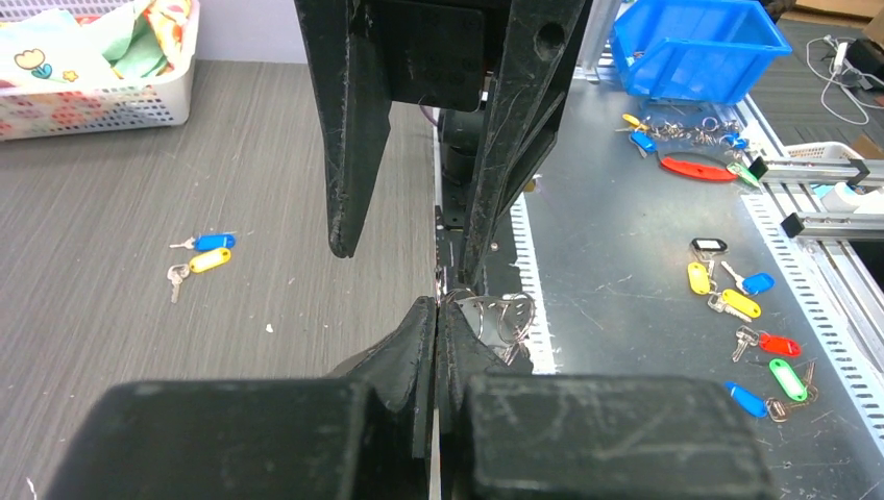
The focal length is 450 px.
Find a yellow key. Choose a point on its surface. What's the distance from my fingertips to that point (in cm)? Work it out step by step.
Where the fingertips would meet: at (434, 306), depth ≈ 14.9 cm
Yellow key: at (738, 301), depth ≈ 56.3 cm
Forward = object depth - fingertip depth = 56.3 - 14.9 = 41.4 cm
Right of the fingertips ≈ 37.7 cm
Down from the fingertips ≈ 4.4 cm
Straight-line distance = √(forward² + right² + down²) = √(41.4² + 37.7² + 4.4²) = 56.2 cm
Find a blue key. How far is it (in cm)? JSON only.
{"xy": [753, 401], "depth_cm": 48.9}
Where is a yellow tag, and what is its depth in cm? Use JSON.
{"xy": [210, 259], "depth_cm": 55.1}
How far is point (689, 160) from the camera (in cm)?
71.0
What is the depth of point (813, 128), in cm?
217.2
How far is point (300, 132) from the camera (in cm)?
69.5
